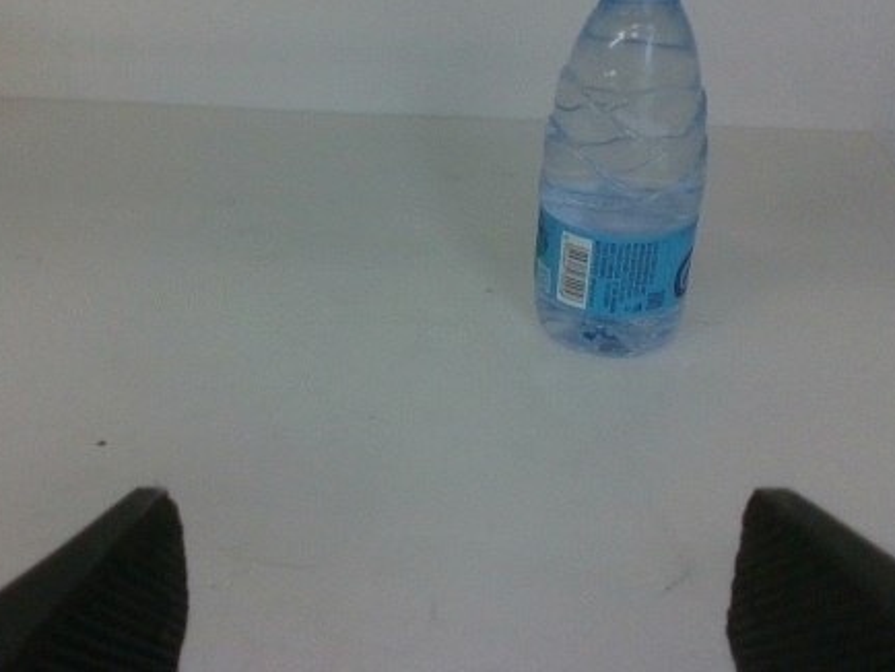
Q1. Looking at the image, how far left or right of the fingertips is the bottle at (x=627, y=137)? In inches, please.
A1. Measured sideways from the fingers, the position of the bottle at (x=627, y=137) is 2.7 inches to the right.

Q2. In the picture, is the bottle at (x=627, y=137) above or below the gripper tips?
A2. The bottle at (x=627, y=137) appears above the gripper tips in the picture.

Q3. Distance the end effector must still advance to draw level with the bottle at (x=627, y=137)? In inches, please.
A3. The along-axis distance from the fingertips to the bottle at (x=627, y=137) works out to 9.2 inches.

